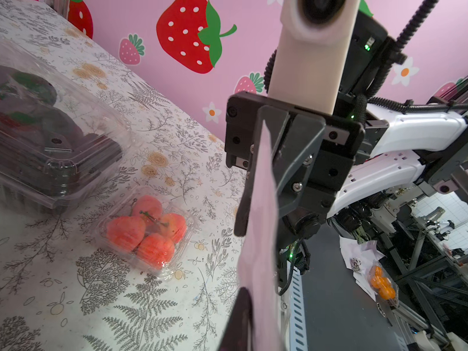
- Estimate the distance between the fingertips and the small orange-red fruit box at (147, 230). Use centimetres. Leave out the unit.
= 19.4
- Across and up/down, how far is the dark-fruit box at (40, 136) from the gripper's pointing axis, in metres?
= left 0.208 and up 0.039
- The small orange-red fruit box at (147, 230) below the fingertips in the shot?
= no
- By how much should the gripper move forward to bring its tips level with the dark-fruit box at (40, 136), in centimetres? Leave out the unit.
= 12.8
